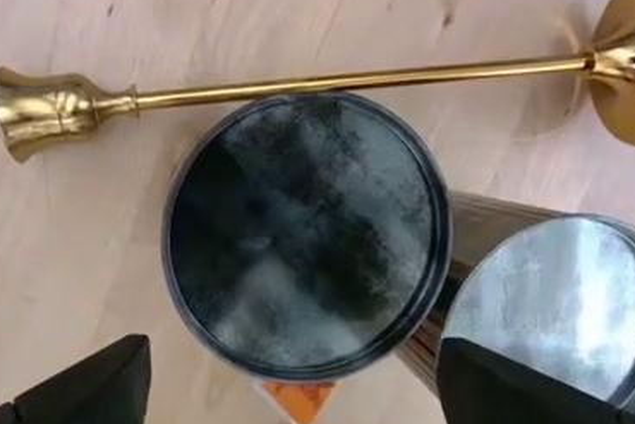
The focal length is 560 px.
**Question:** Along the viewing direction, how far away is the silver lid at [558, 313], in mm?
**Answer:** I'd say 169 millimeters.

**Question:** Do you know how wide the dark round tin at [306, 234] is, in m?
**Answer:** Somewhere near 0.078 meters.

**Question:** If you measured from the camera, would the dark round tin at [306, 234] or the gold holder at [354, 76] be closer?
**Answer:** The dark round tin is in front.

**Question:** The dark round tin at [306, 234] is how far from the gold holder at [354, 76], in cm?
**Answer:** Straight line: 8.5 centimeters.

